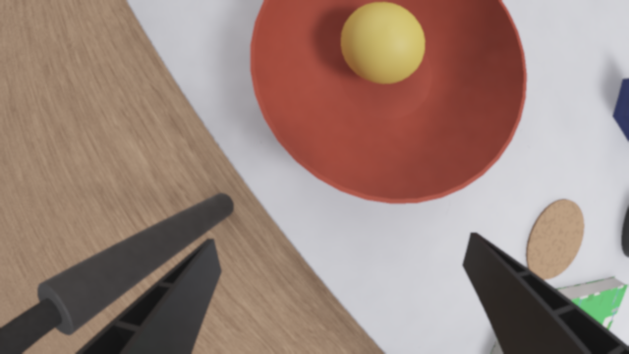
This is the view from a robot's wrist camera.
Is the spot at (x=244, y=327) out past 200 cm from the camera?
No.
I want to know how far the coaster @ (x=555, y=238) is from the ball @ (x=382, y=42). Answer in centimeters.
Approximately 25.0 cm.
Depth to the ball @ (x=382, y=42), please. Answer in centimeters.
Approximately 15.0 cm.
